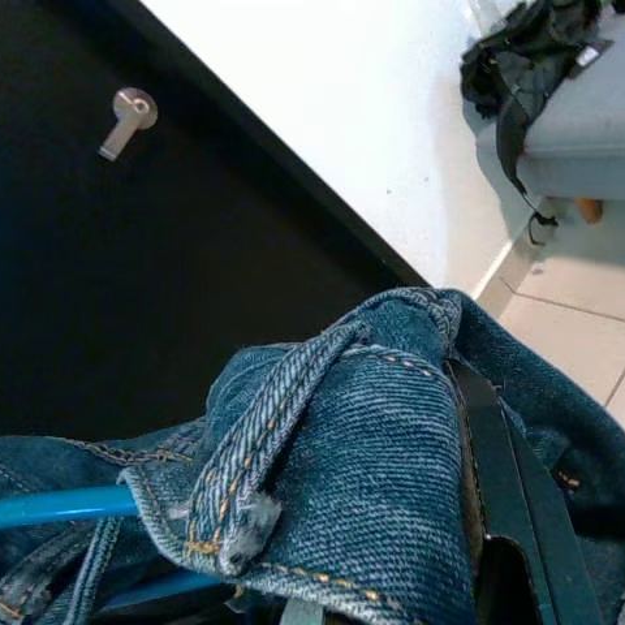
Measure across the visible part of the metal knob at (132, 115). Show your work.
True size ≈ 9.8 cm
Opposite edges: (123, 151), (140, 90)
Size in pixels = √((140 − 123)² + (151 − 90)²) = 63 px
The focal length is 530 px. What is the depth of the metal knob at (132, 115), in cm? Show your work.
Distance from the camera = focal length × true size ÷ size in pixels = 530 × 9.8 ÷ 63 = 82.4 cm
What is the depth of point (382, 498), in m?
0.06
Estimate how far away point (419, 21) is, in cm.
99.6
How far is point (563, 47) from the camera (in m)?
0.94
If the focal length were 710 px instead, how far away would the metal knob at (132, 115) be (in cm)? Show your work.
Distance from the camera = focal length × true size ÷ size in pixels = 710 × 9.8 ÷ 63 = 110.4 cm
